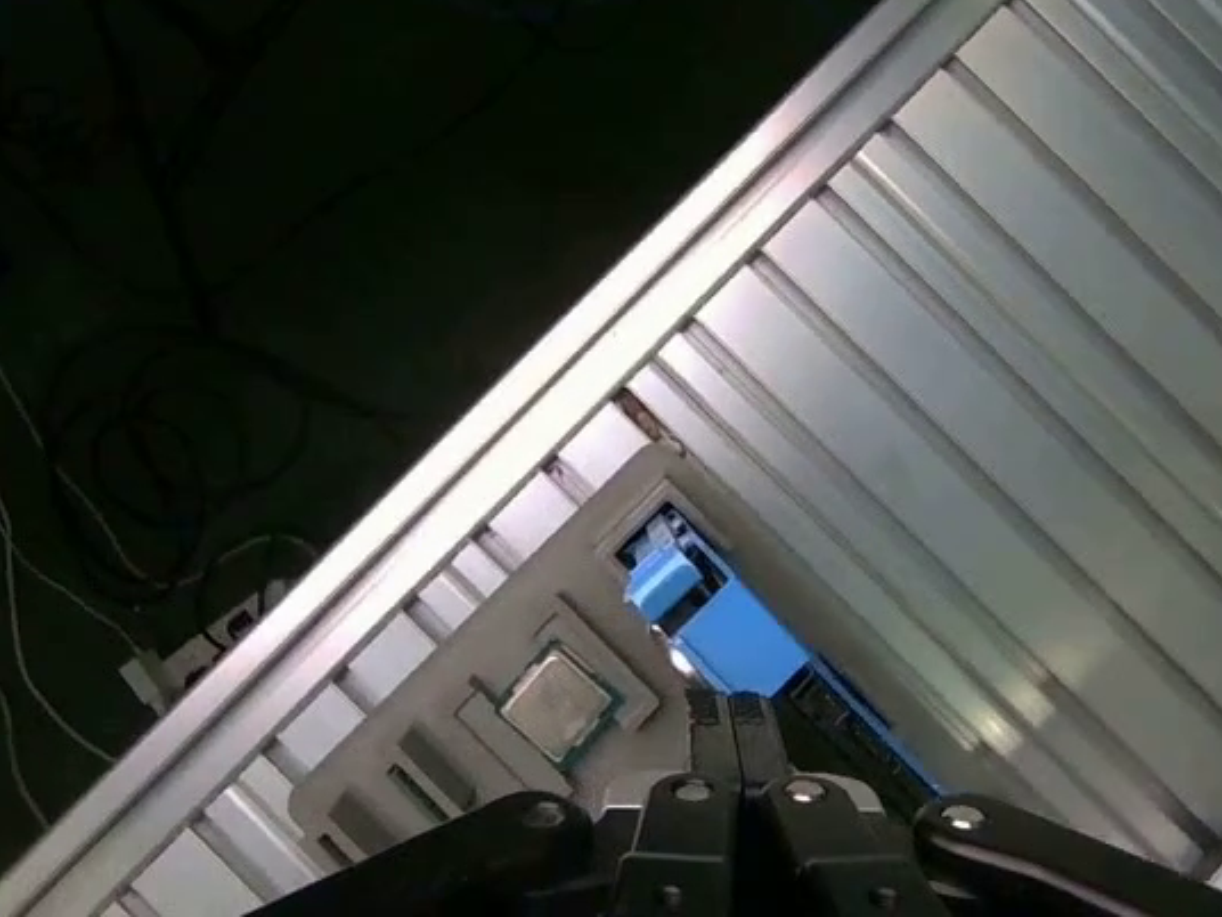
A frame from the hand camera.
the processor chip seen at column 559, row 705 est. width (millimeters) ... 35
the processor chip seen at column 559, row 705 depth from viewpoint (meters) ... 0.34
